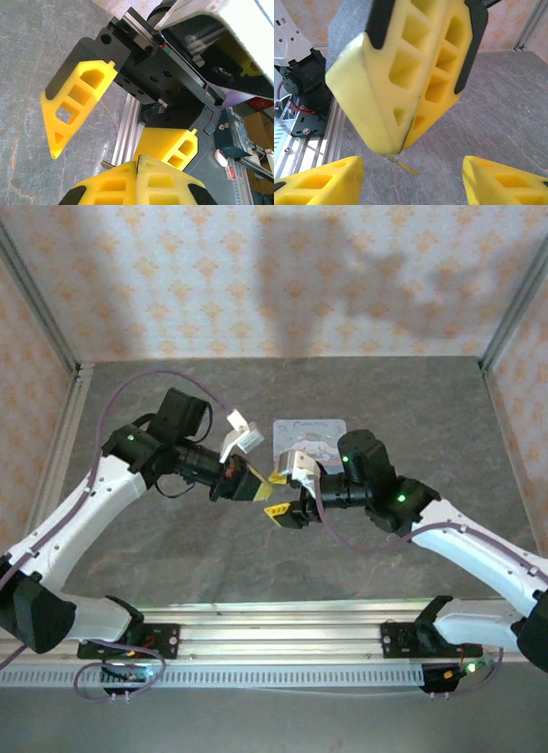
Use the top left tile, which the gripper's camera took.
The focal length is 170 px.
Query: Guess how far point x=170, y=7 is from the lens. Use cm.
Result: About 13.0 cm from the camera.
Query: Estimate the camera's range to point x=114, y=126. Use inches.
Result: Its depth is about 16.9 in.
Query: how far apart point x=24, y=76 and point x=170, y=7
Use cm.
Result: Straight line: 34.1 cm.
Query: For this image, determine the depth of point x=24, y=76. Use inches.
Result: It's 13.8 in away.
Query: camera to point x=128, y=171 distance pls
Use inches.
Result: Somewhere near 3.0 in.
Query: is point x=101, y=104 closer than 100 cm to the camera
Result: Yes
